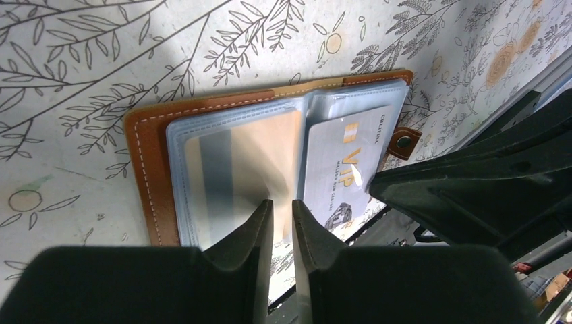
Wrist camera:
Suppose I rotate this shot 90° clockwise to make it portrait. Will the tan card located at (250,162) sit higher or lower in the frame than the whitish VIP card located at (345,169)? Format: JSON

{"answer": "higher"}

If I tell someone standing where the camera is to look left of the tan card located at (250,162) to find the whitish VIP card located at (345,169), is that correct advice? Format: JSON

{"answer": "no"}

